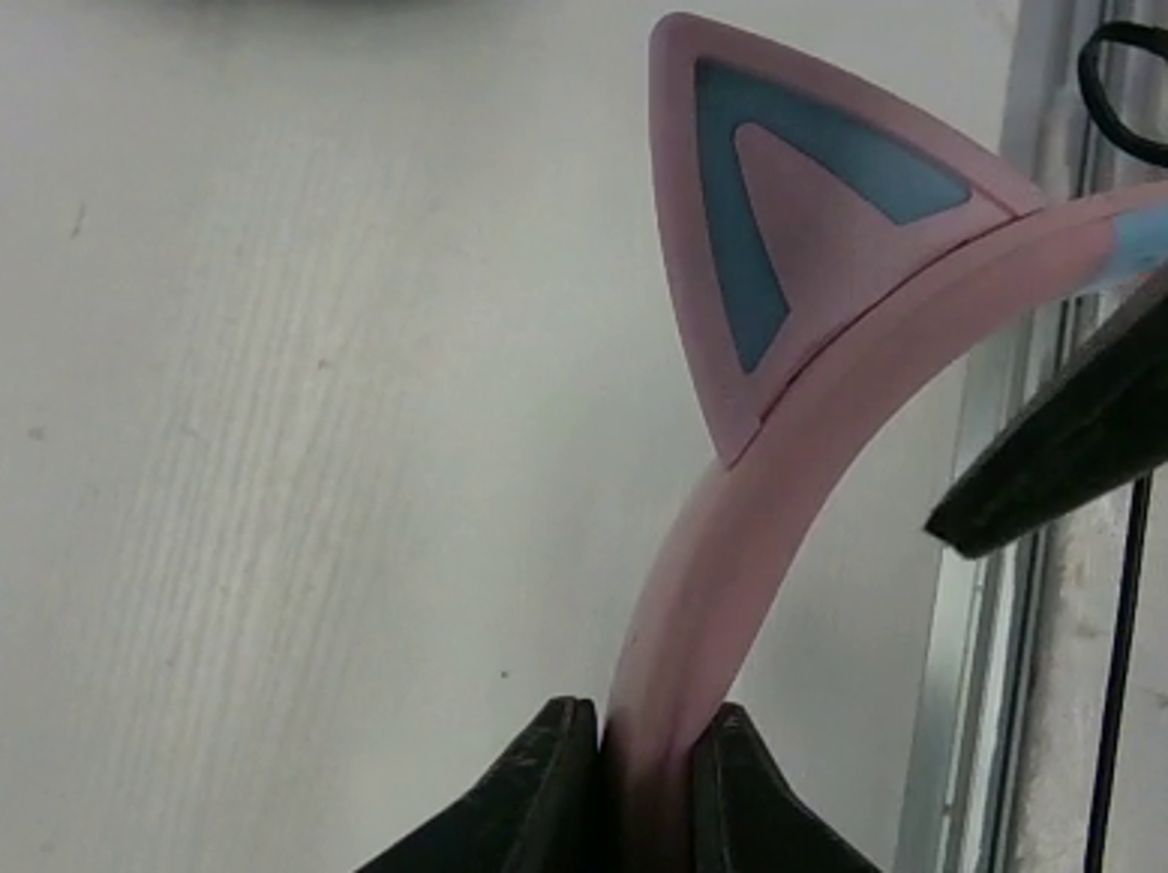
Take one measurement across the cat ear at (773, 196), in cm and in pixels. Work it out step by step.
Real span ~ 3.9 cm
Opposite edges: (653, 52), (866, 308)
Span in pixels = sqrt((866 - 653)**2 + (308 - 52)**2) = 333 px
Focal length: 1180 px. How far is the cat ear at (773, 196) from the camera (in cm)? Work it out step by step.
Depth = focal length * real span / span in pixels = 1180 * 3.9 / 333 = 13.8 cm
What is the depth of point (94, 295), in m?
0.326
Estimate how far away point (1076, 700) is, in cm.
37.6
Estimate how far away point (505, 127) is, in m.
0.359
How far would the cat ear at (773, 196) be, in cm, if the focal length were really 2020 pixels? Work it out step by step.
Depth = focal length * real span / span in pixels = 2020 * 3.9 / 333 = 23.7 cm
